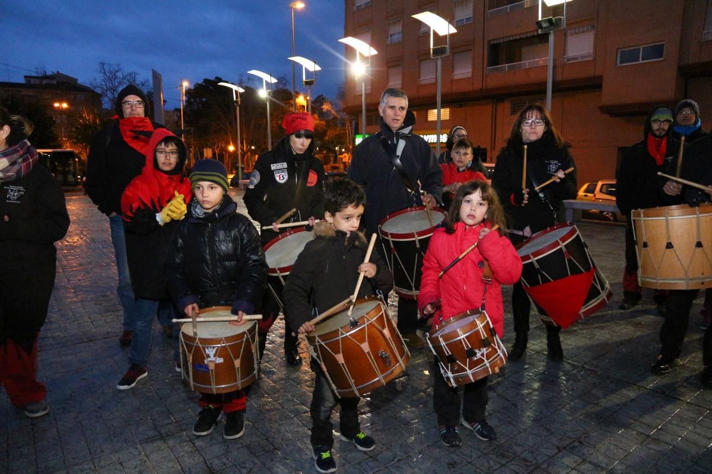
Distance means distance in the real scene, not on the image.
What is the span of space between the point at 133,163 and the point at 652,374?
4.68m

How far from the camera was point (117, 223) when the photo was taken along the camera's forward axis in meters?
4.38

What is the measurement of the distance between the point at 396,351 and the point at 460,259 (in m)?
0.69

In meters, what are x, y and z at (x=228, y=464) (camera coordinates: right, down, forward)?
(-0.75, 1.35, 2.97)

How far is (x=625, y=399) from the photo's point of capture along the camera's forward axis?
3.66 metres

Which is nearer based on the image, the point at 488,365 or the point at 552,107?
the point at 488,365

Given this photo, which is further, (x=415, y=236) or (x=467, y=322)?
(x=415, y=236)

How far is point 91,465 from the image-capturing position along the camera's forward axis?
2.98 meters

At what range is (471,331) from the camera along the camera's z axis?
8.78 feet

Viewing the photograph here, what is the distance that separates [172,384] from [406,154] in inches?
110

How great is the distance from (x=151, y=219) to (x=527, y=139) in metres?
3.14

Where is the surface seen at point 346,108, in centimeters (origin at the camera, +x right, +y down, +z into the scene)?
(-73, -958, 3744)

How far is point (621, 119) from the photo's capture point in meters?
24.0

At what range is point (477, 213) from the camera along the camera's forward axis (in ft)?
10.1

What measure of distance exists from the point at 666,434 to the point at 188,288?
3.18 metres

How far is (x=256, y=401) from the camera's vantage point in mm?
3770

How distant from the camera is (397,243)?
3945 mm

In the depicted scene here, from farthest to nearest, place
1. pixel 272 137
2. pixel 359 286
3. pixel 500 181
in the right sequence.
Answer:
pixel 272 137
pixel 500 181
pixel 359 286

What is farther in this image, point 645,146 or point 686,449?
point 645,146

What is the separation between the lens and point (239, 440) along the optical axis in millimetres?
3238

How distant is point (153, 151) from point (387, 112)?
2.00 metres

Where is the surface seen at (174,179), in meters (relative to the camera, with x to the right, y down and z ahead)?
(-1.47, -0.47, 4.05)

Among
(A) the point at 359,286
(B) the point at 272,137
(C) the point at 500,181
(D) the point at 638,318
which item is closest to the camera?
(A) the point at 359,286
